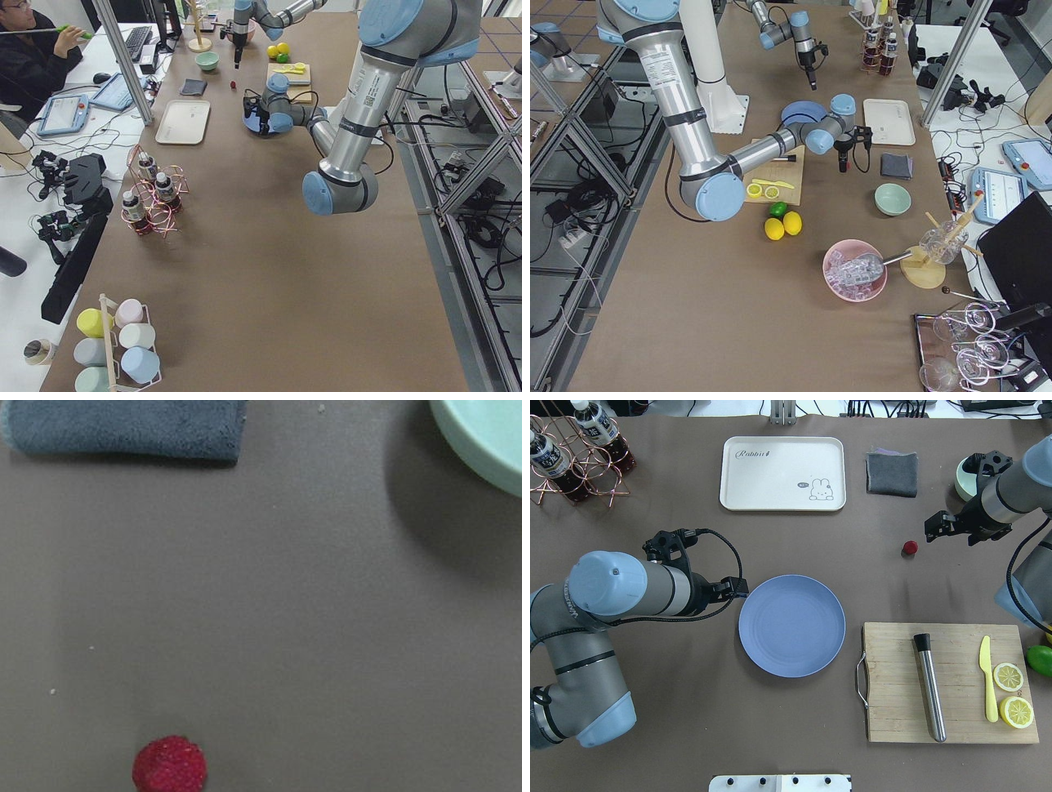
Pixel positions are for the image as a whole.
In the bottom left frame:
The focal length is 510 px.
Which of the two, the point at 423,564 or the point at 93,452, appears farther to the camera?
the point at 93,452

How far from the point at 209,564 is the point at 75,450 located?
9.2 centimetres

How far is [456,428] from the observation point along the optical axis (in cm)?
19.8

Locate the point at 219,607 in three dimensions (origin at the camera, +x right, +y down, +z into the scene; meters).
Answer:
(-0.020, 0.005, 0.251)

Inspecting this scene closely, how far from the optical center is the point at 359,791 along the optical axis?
231mm

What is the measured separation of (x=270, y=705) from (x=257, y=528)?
3.41 inches

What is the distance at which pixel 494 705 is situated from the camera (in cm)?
23.2

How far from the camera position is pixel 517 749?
22.8 cm

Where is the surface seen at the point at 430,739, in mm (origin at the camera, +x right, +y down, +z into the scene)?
(77, 65, 232)

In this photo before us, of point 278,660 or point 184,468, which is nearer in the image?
point 278,660

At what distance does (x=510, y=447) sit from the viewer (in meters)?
0.240

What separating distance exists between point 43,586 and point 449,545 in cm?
20.2

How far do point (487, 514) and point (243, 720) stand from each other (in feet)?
0.494

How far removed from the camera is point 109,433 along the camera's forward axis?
10.11 inches

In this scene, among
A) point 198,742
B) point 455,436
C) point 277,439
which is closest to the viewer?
point 455,436

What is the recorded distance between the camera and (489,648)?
0.237 m

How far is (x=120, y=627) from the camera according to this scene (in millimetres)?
254

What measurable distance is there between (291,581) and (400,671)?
6.6 cm

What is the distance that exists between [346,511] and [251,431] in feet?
0.211

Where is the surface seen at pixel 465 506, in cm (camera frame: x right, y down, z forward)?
(9.7, -4.3, 24.9)

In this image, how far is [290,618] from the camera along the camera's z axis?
0.247m

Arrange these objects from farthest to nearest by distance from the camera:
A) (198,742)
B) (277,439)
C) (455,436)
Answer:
(277,439) > (198,742) > (455,436)

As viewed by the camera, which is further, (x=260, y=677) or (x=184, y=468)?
(x=184, y=468)
